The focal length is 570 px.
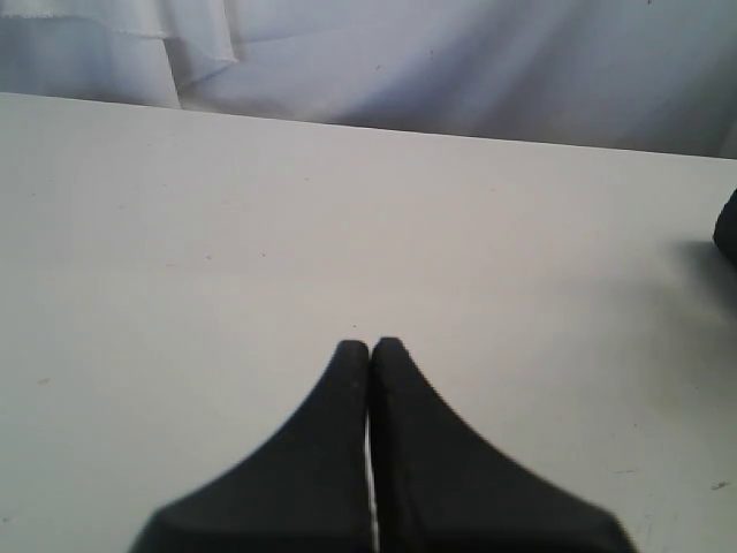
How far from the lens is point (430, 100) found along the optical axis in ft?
2.75

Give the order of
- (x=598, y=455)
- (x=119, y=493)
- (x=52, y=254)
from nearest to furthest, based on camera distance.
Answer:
(x=119, y=493) < (x=598, y=455) < (x=52, y=254)

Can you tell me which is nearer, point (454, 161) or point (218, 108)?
point (454, 161)

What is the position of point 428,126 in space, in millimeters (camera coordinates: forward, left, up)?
(860, -94, 189)

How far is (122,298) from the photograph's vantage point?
40.3 cm

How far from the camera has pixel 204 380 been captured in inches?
13.58

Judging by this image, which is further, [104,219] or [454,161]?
[454,161]

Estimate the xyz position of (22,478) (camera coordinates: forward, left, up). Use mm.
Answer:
(286, 172, -114)

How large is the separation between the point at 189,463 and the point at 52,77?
71.6cm

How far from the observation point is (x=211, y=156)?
603mm

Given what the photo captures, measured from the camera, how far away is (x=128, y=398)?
331 millimetres

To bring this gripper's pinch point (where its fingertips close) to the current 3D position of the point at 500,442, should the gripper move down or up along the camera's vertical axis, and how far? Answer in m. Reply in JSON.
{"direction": "down", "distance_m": 0.076}

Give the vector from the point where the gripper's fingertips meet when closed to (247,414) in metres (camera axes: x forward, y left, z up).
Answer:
(0.206, 0.070, -0.061)

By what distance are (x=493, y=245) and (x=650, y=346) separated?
0.474 feet

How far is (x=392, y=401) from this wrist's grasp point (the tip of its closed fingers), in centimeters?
3.1

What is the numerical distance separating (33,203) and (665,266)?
21.45 inches

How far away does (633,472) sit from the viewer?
12.14 inches

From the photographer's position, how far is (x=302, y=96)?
85.2 cm

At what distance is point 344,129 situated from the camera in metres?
0.68

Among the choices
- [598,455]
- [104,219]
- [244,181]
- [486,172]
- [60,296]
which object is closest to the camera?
[598,455]

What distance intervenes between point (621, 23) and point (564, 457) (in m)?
0.67

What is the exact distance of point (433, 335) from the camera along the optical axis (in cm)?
38.9

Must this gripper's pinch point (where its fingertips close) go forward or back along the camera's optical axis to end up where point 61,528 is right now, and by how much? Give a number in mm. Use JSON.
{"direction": "forward", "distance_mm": 147}

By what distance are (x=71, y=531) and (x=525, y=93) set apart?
2.531 feet

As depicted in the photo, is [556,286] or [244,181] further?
[244,181]

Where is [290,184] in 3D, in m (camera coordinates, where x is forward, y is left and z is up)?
(0.559, 0.075, 0.065)

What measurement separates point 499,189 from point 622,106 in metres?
0.38
